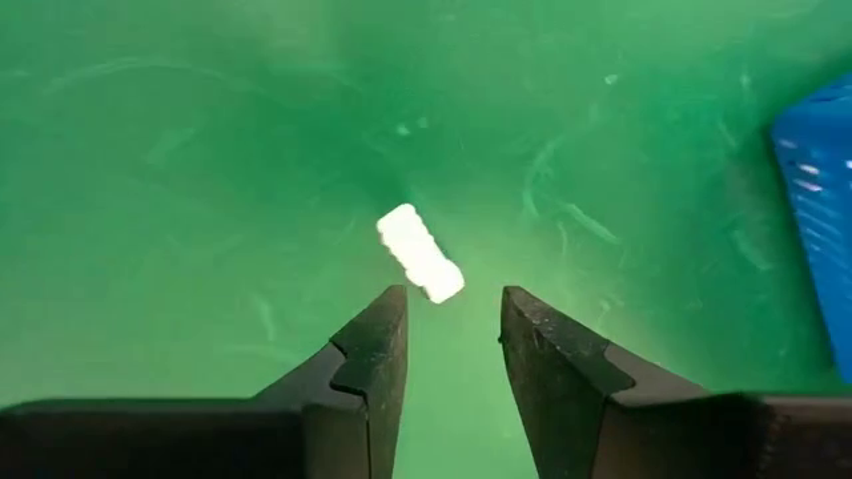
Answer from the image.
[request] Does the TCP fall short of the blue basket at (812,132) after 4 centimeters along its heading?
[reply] no
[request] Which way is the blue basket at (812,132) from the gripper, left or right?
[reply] Confirmed: right.
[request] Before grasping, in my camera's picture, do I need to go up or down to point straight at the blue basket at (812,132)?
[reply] The answer is up.
